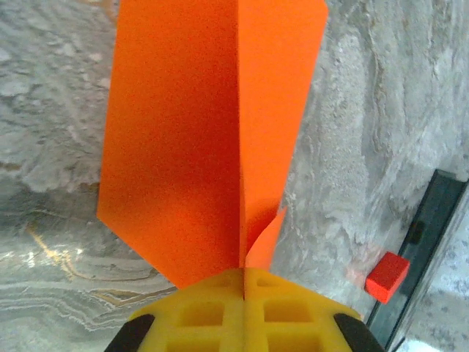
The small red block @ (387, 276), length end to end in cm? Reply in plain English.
It's 6.7 centimetres long.
